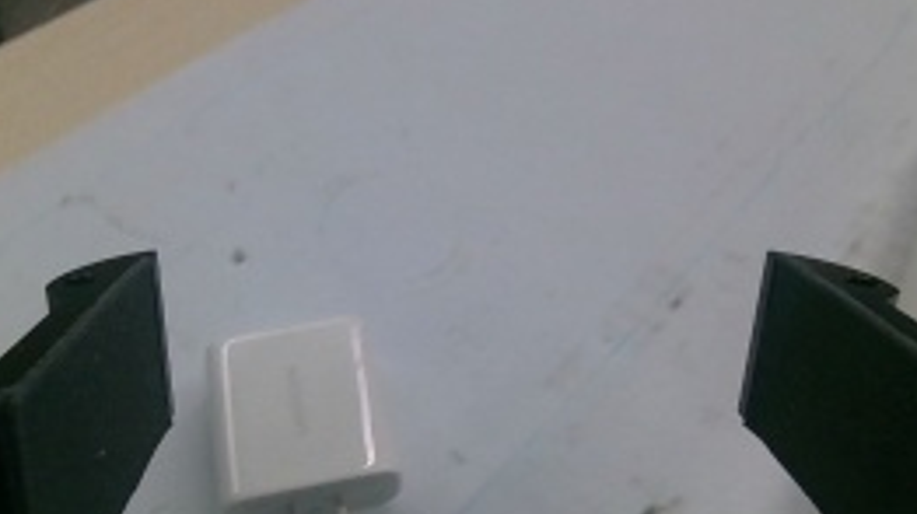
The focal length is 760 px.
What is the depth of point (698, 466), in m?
0.23
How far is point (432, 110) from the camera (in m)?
0.31
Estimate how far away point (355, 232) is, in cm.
27.2
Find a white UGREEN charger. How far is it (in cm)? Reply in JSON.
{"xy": [309, 463], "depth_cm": 19.6}
